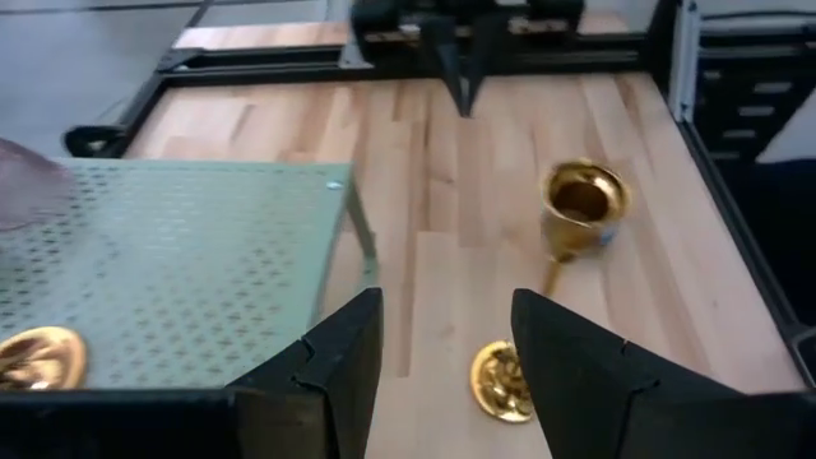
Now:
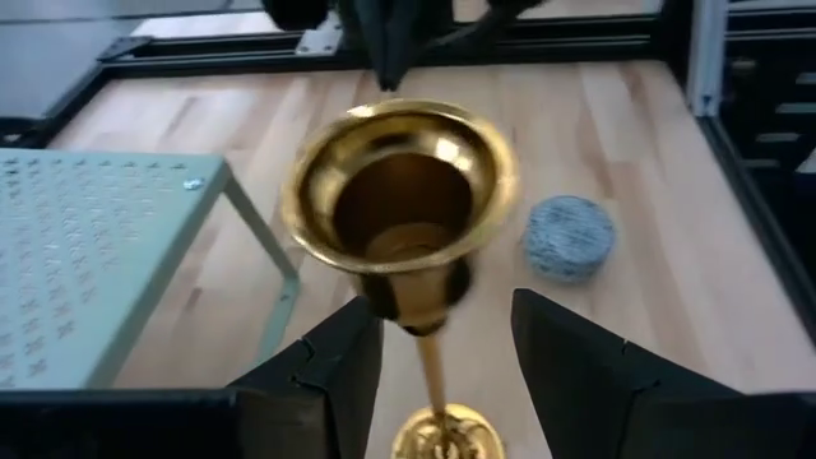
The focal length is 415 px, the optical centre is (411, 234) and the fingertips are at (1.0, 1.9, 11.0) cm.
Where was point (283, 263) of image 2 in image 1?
[367, 243]
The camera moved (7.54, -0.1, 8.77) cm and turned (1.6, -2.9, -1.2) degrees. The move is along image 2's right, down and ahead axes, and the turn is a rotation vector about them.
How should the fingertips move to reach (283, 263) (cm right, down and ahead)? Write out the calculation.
Same point in image 1: (367, 243)
Lens distortion: small
Without the rotation = (367, 243) rotated by (-1.6, 2.9, 1.2) degrees = (388, 254)
Parallax in x = 388 - 283 = 105 px
Pixels from centre = 388 - 411 = -23 px
Depth = (focal length * move right - pixels from centre * move ahead) / parallax = (415 * 7.54 - (-23) * 8.77) / 105 = (3129.1 - (-201.71)) / 105 = 3330.81 / 105 = 31.7 cm
Right of the camera = (x - centre x) * depth / focal length = (283 - 411) * 31.7 / 415 = -9.8 cm
Down from the camera = (y - centre y) * depth / focal length = (263 - 234) * 31.7 / 415 = 2.2 cm
Offset = (right, down, depth) - fingertips = (-9.8, 2.2, 31.7) - (1.0, 1.9, 11.0) = (-10.8, 0.3, 20.7) cm
Is that point where the fingertips would close? no
